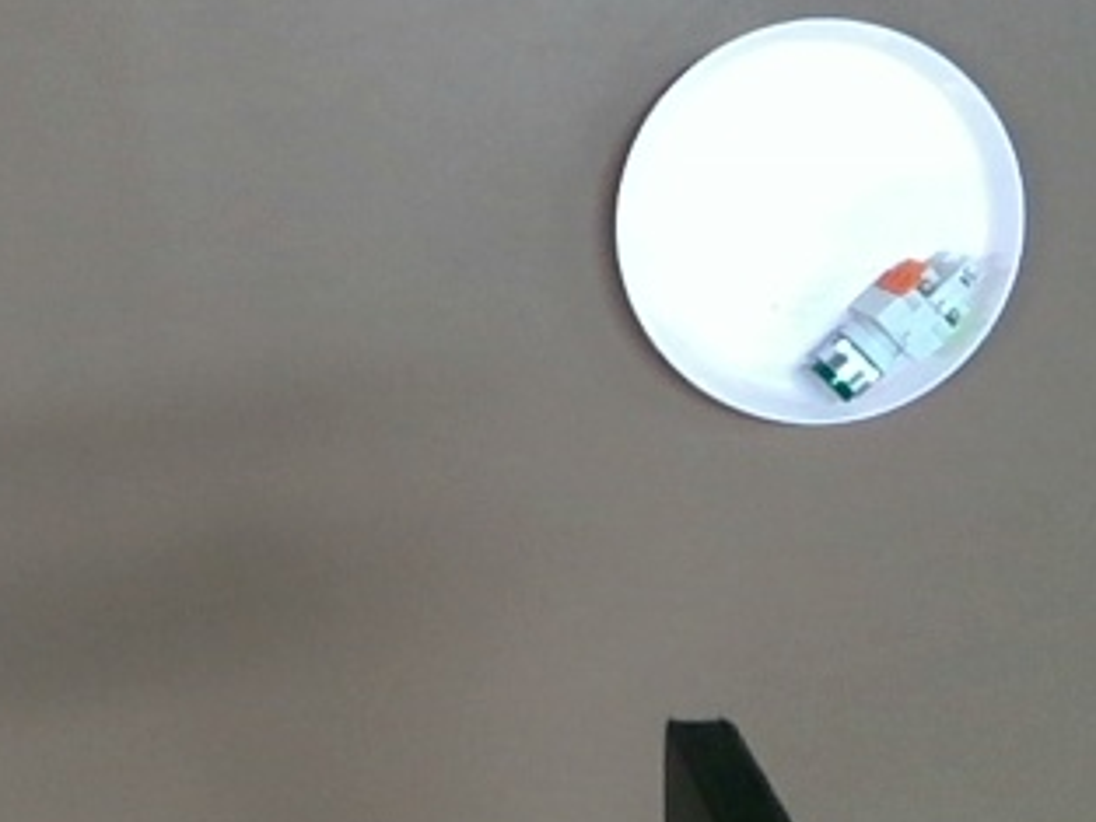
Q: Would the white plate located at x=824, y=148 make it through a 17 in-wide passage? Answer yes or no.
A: Yes
